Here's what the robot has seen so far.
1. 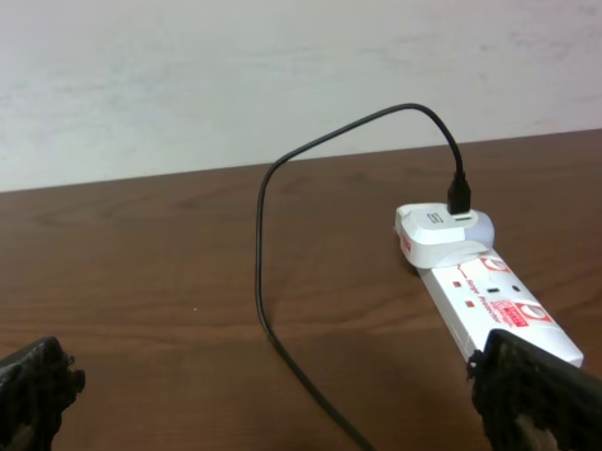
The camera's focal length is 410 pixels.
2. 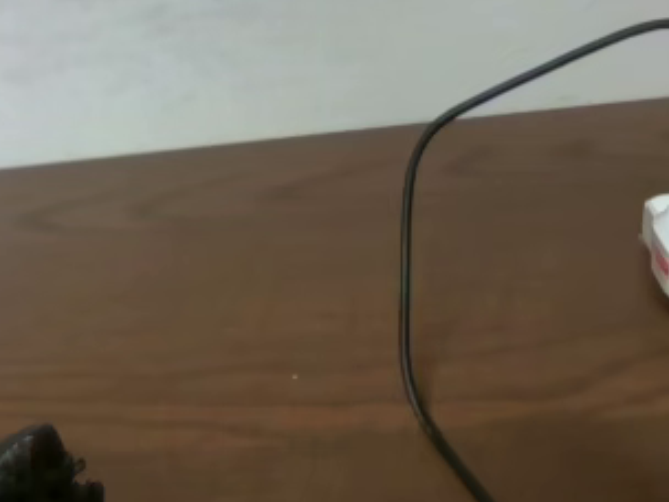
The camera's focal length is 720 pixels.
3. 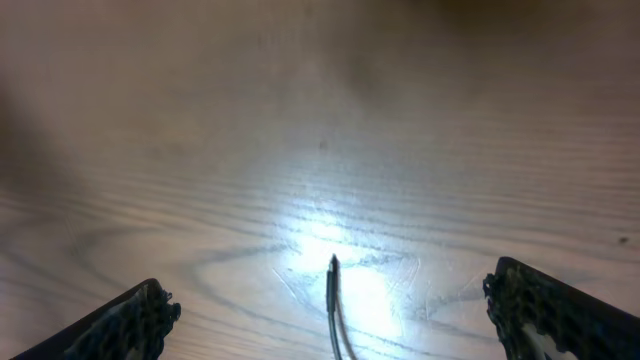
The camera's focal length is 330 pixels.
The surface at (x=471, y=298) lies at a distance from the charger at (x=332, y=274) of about 3.9 inches.
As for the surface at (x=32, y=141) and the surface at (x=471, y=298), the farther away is the surface at (x=32, y=141).
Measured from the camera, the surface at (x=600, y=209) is 7.7 inches away.
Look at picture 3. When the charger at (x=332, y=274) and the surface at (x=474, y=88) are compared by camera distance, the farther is the charger at (x=332, y=274).
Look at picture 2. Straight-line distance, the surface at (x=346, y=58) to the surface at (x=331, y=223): 6.9 inches.
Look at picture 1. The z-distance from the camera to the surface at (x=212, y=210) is 19.7 inches.
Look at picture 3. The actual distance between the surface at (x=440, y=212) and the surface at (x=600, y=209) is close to 3.7 inches.
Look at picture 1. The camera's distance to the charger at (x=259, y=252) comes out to 16.1 inches.
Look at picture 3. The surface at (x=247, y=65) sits 8.7 inches from the camera.
